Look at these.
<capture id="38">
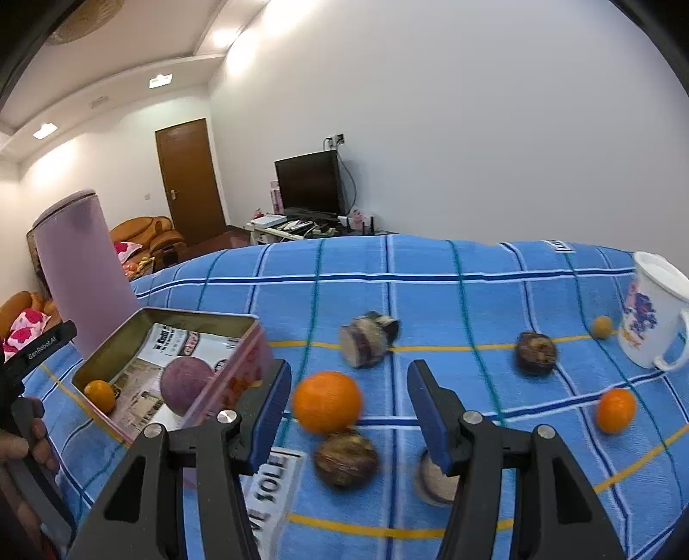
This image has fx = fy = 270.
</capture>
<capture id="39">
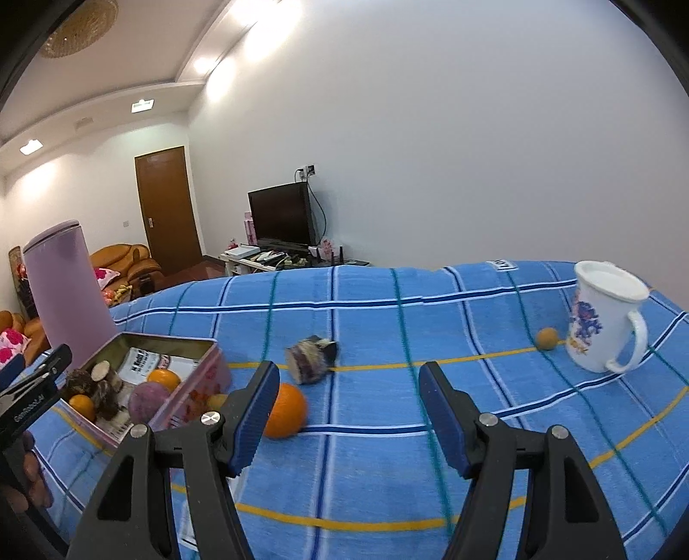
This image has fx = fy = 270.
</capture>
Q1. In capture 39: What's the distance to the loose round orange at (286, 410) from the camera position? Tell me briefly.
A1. Close to 182 mm.

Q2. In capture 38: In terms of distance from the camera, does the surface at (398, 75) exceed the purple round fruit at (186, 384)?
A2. yep

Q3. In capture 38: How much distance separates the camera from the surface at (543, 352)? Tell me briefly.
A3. It's roughly 169 mm from the lens.

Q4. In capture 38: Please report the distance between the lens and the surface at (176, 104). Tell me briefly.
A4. The camera is 2658 mm from the surface at (176, 104).

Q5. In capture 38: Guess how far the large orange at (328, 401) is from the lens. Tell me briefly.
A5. About 158 mm from the camera.

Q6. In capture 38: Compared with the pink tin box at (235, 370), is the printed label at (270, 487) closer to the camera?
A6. yep

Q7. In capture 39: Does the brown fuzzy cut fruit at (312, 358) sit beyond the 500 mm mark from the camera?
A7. nope

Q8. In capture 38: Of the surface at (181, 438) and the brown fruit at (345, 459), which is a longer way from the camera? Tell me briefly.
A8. It's the brown fruit at (345, 459).

